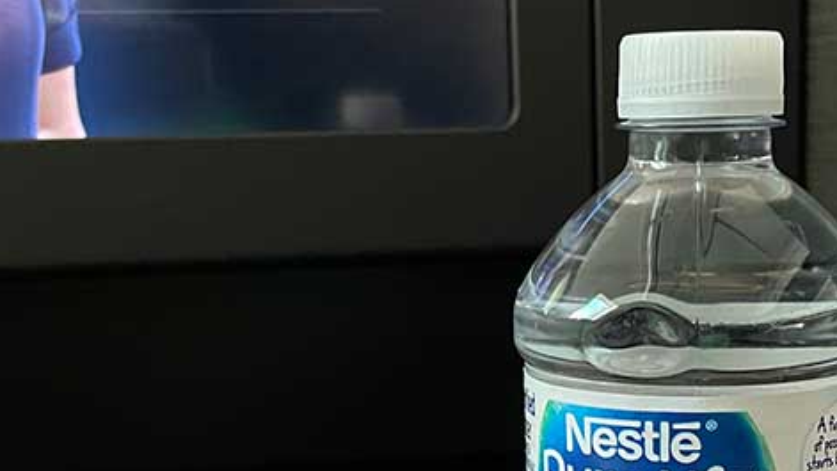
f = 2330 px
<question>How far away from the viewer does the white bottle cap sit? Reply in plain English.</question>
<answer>It's about 39.9 centimetres away.</answer>
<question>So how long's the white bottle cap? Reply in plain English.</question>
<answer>Best guess, 2.8 centimetres.</answer>
